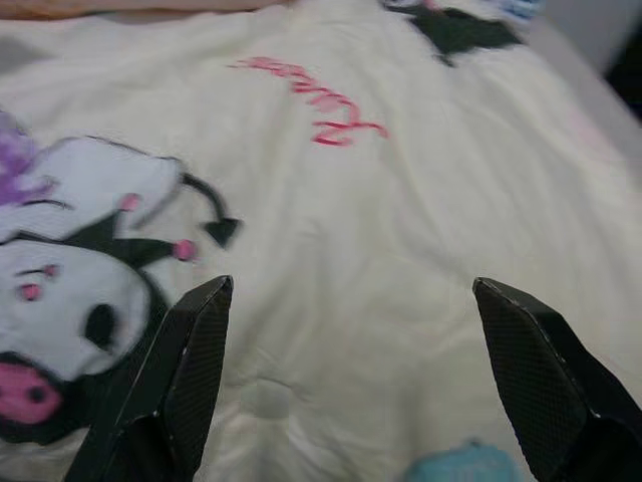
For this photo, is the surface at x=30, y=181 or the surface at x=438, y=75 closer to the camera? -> surface at x=30, y=181
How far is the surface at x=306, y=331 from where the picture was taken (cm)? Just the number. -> 23.0
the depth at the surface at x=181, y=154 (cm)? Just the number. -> 24.6
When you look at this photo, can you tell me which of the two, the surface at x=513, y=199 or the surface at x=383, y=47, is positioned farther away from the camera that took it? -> surface at x=383, y=47
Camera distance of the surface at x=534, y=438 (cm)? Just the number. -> 8.2
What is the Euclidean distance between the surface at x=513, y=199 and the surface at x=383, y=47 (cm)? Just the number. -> 18.3
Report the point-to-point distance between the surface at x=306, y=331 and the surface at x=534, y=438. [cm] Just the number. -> 15.7
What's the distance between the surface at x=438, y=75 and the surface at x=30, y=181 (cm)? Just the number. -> 29.7
